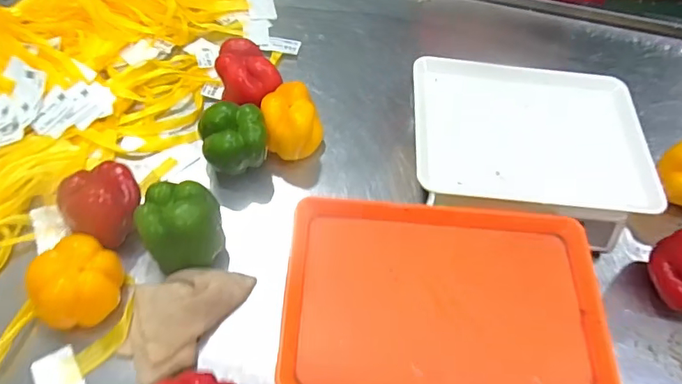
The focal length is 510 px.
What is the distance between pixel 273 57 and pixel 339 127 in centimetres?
16.4

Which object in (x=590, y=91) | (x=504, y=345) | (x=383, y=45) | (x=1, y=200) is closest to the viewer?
(x=504, y=345)

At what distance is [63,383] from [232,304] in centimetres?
18.1

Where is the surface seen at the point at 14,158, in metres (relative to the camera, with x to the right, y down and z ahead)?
(-0.401, -0.042, 0.615)

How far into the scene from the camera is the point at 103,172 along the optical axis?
56.1cm

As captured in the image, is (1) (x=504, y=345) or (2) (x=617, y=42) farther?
(2) (x=617, y=42)

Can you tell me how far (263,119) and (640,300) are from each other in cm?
50.2

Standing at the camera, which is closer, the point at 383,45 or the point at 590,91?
the point at 590,91

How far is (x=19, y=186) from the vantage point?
0.598 meters

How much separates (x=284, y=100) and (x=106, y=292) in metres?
0.299

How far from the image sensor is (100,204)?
1.777 feet

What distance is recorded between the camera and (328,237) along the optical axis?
49.4cm

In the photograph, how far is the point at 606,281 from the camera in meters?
0.621

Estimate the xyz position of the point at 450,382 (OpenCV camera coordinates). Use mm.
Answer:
(94, 165, 441)

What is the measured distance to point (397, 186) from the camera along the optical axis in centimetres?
66.8

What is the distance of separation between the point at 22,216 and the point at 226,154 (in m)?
0.255

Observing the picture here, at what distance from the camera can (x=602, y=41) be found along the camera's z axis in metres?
0.844

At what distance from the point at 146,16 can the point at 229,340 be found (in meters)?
0.499

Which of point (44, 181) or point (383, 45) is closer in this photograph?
point (44, 181)

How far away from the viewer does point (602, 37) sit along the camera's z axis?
848 mm

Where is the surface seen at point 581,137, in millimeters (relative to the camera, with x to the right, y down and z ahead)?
(297, -68, 627)

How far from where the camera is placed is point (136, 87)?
0.707m

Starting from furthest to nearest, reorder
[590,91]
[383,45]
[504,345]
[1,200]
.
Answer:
[383,45] → [590,91] → [1,200] → [504,345]
